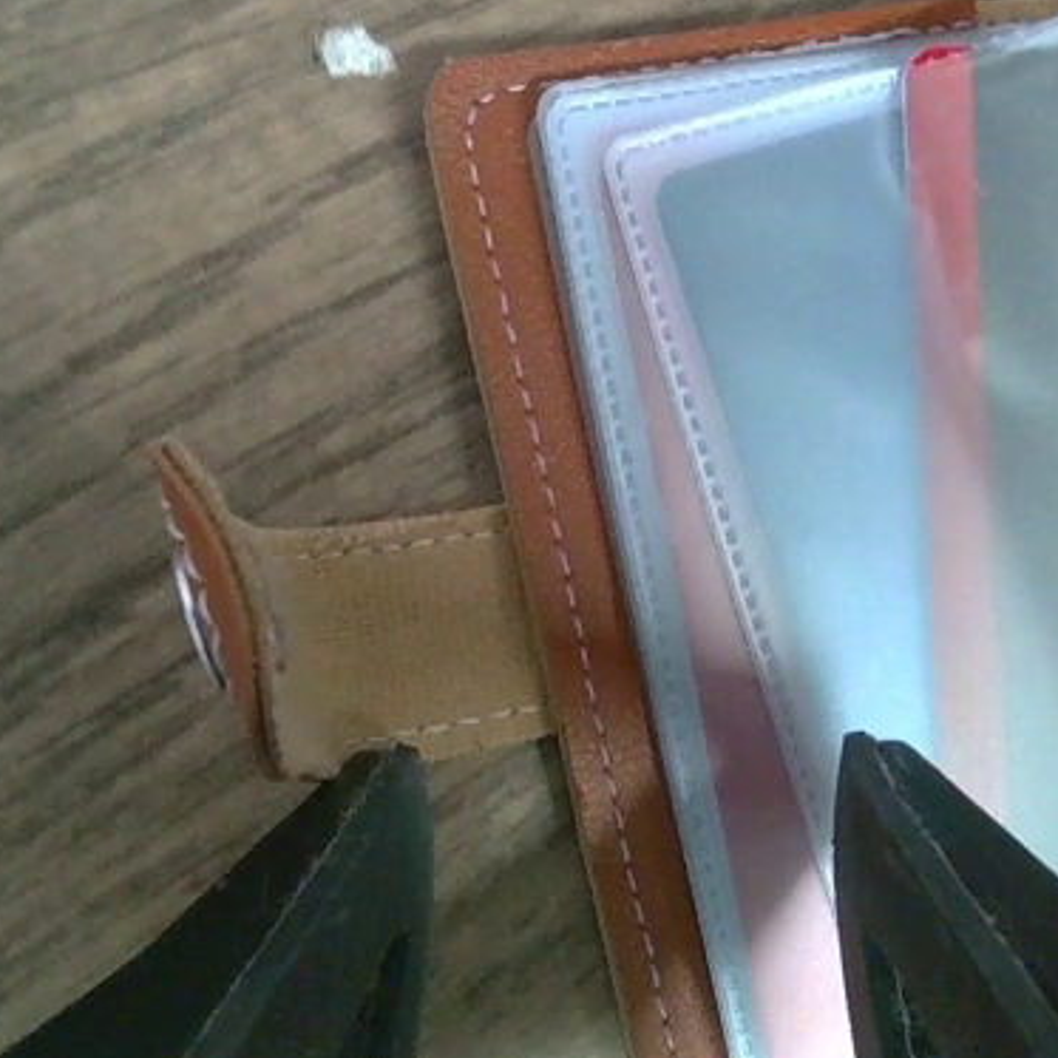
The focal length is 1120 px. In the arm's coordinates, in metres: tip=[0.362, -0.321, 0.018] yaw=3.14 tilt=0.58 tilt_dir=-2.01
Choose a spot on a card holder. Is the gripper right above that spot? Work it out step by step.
Card holder: at (560, 568)
Going straight down, the gripper lands at: (623, 800)
Offset right in the picture ≈ -0.006 m
Offset up in the picture ≈ 0.021 m
Picture right, in the arm's axes = (cos(yaw), sin(yaw)) = (cos(3.14), sin(3.14)) = (-1.000, 0.002)
Picture up, in the arm's axes = (-sin(yaw), cos(yaw)) = (-0.002, -1.000)
Move = offset right × picture right + offset up × picture up = -0.006 × (-1.000, 0.002) + 0.021 × (-0.002, -1.000) = (0.006, -0.021) m
Goal = tip + move = (0.362, -0.321) + (0.006, -0.021) = (0.368, -0.342) m
Distance to move = √(0.006² + (-0.021)²) = 0.022 m
Lined up (within 0.02 m)? 0.022 ≥ 0.02, so no
